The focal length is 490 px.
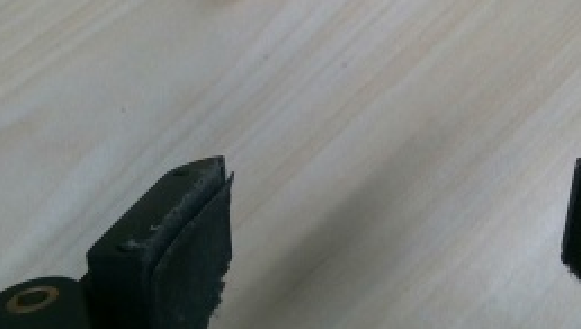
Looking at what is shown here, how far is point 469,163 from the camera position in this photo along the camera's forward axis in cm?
15.4

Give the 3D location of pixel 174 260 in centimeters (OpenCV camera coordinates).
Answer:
(-1.6, 1.4, 7.4)

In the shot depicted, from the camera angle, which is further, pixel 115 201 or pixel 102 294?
pixel 115 201

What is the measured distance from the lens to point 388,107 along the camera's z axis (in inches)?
6.23

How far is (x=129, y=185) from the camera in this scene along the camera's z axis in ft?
0.509

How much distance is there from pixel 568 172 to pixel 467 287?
0.172 ft

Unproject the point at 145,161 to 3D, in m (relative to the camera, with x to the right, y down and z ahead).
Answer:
(-0.043, -0.001, 0.156)

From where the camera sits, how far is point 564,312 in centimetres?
14.5

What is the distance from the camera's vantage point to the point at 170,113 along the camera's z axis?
0.159 metres

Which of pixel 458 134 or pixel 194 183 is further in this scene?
pixel 458 134

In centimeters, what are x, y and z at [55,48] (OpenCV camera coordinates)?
(-7.3, -3.7, 16.4)

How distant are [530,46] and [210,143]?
11.4cm

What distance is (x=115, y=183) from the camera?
0.510 feet

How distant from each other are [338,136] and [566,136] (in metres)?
0.078

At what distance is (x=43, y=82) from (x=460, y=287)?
0.473ft

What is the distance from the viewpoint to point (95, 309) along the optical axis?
0.070 metres

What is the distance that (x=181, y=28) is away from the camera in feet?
0.540

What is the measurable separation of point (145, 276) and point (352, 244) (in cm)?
9.1

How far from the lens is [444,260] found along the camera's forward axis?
0.149m

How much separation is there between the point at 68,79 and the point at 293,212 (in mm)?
81

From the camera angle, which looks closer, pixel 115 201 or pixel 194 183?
pixel 194 183
